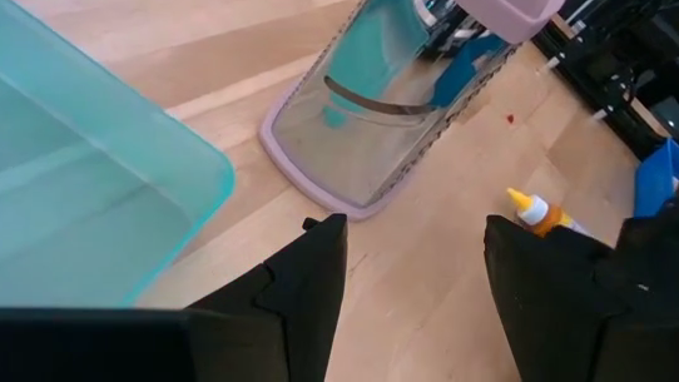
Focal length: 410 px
Operator: How far forward is the teal bin near x=102, y=183, measured from the fingertips along where the gripper points? Answer in a sentence.
Robot: Moving straight along its axis, the tool tip reaches the level of the teal bin near x=102, y=183 after 12.2 centimetres.
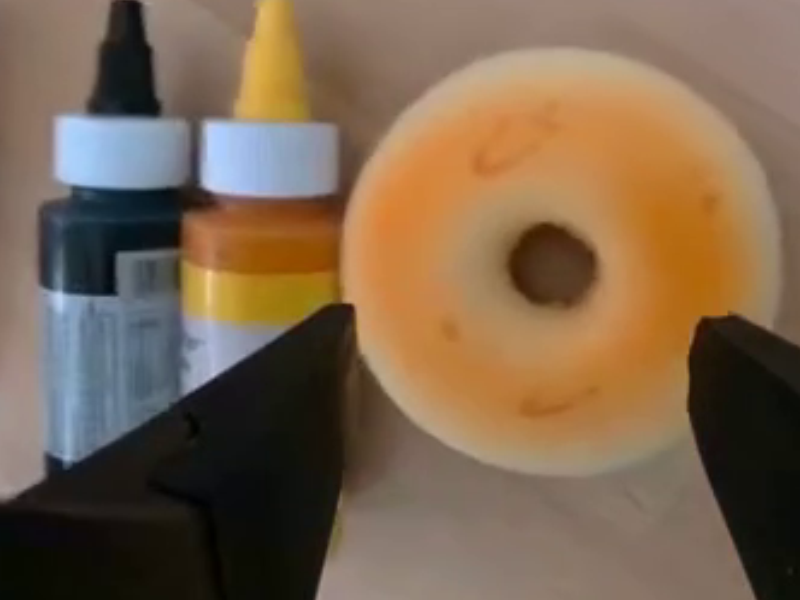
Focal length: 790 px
Operator: How far forward is the donut near x=557, y=145, measured from the fingertips along where the gripper points? Answer in a sentence.
Robot: Moving straight along its axis, the tool tip reaches the level of the donut near x=557, y=145 after 3.8 centimetres.
